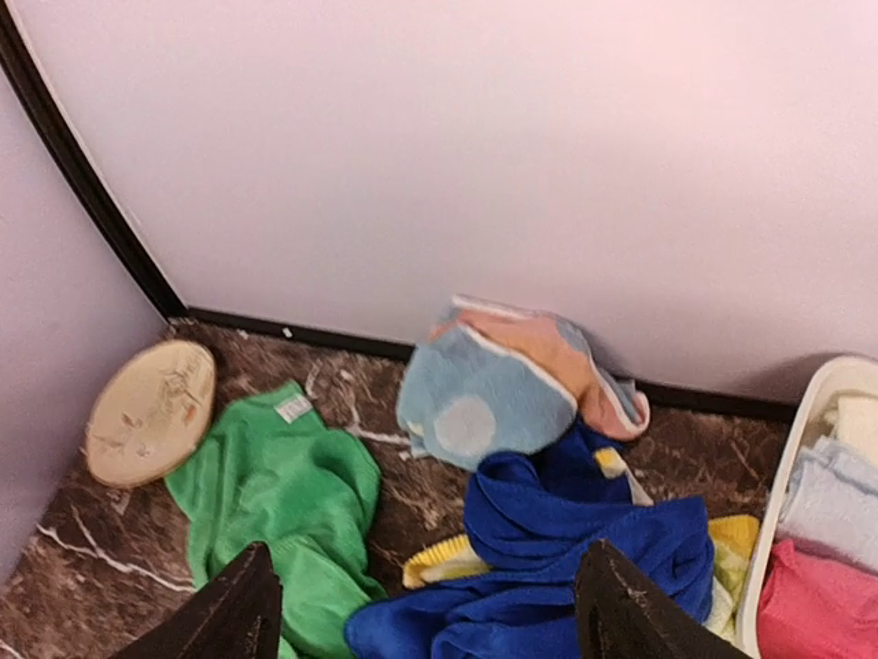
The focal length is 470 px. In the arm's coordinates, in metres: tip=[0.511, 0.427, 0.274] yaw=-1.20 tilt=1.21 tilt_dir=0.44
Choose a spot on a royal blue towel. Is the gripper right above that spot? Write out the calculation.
Royal blue towel: at (538, 508)
Going straight down, the gripper lands at: (492, 644)
Offset right in the image ~ 0.035 m
Offset up in the image ~ 0.085 m
Image right, in the arm's axes = (cos(yaw), sin(yaw)) = (cos(-1.20), sin(-1.20)) = (0.362, -0.932)
Image up, in the arm's axes = (-sin(yaw), cos(yaw)) = (0.932, 0.362)
Move = offset right * image right + offset up * image up = 0.035 * (0.362, -0.932) + 0.085 * (0.932, 0.362) = (0.092, -0.002) m
Goal = tip + move = (0.511, 0.427) + (0.092, -0.002) = (0.603, 0.425) m
Distance to move = sqrt(0.092**2 + (-0.002)**2) = 0.092 m
Lined up (within 0.02 m)? 0.092 >= 0.02, so no
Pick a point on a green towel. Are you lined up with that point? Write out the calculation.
Green towel: at (284, 481)
Going straight down, the gripper lands at: (492, 644)
Offset right in the image ~ -0.163 m
Offset up in the image ~ 0.132 m
Image right, in the arm's axes = (cos(yaw), sin(yaw)) = (cos(-1.20), sin(-1.20)) = (0.362, -0.932)
Image up, in the arm's axes = (-sin(yaw), cos(yaw)) = (0.932, 0.362)
Move = offset right * image right + offset up * image up = -0.163 * (0.362, -0.932) + 0.132 * (0.932, 0.362) = (0.064, 0.200) m
Goal = tip + move = (0.511, 0.427) + (0.064, 0.200) = (0.575, 0.627) m
Distance to move = sqrt(0.064**2 + 0.200**2) = 0.210 m
Lined up (within 0.02 m)? 0.210 >= 0.02, so no
